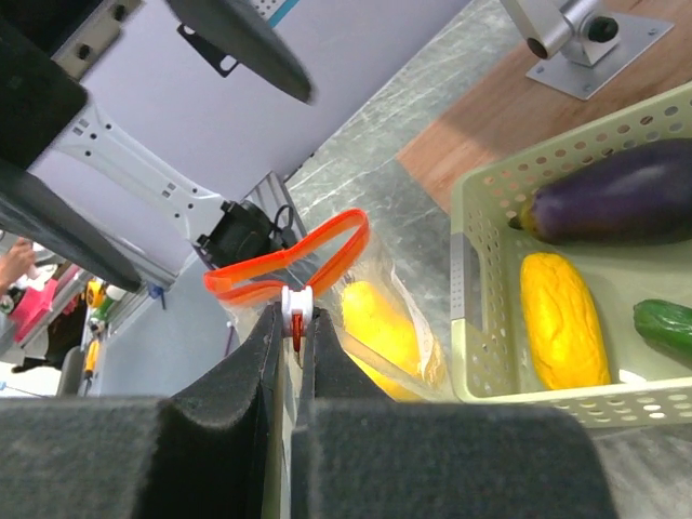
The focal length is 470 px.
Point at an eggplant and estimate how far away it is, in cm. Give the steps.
Location: (651, 197)
Opposite edges: (620, 151), (627, 245)
Size in the image = sqrt((627 - 620)^2 + (245 - 151)^2) = 94 px
Physical size: about 6.8 cm
Distance = focal length * physical size / size in the image = 470 * 6.8 / 94 = 34.0 cm
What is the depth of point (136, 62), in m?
0.73
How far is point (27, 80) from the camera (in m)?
0.16
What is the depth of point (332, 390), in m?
0.08
